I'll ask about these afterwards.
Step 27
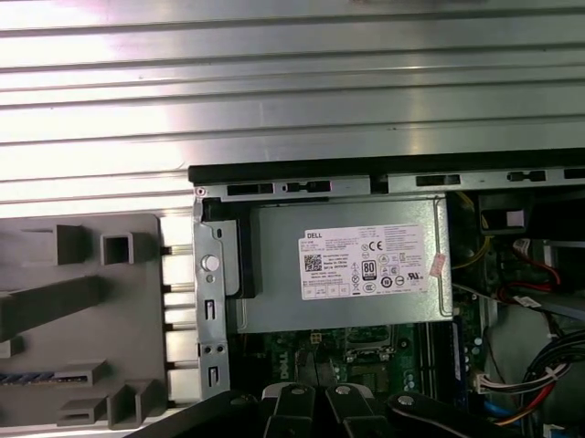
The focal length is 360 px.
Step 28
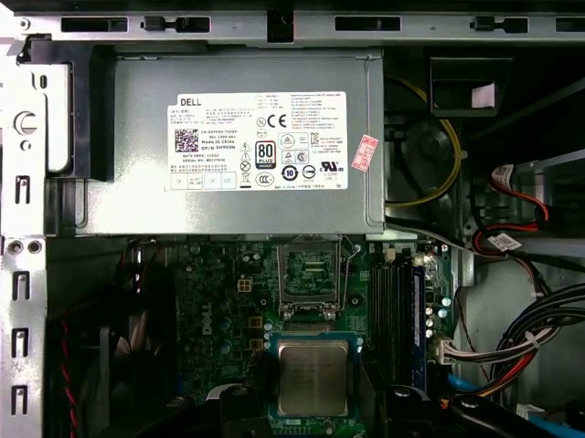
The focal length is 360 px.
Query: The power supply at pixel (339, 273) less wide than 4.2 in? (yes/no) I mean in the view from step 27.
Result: Yes
